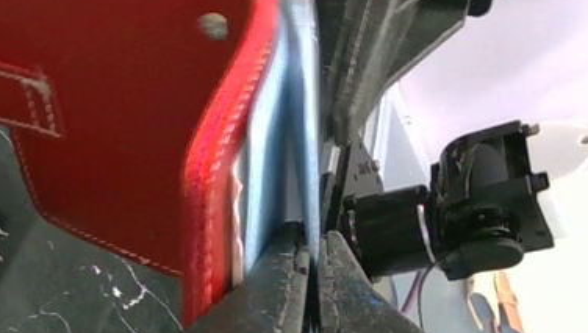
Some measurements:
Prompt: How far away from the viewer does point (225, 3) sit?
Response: approx. 144 millimetres

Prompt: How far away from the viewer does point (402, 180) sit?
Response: approx. 690 millimetres

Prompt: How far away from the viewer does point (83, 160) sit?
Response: approx. 193 millimetres

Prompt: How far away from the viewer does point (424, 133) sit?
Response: approx. 801 millimetres

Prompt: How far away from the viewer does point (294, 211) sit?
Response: approx. 123 millimetres

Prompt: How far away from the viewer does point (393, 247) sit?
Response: approx. 476 millimetres

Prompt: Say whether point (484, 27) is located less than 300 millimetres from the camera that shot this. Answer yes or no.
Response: no

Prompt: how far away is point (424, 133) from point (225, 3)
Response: approx. 679 millimetres

